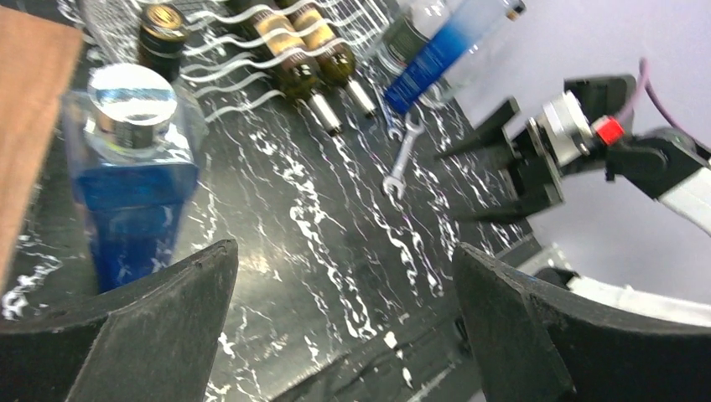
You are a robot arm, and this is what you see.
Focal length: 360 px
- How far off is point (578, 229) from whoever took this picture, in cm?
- 77.5 cm
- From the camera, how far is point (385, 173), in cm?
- 65.9 cm
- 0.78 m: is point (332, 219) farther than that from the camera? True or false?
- False
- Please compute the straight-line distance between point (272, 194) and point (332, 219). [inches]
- 3.9 in
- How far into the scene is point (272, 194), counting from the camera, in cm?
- 53.0 cm
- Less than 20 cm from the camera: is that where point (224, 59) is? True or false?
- False
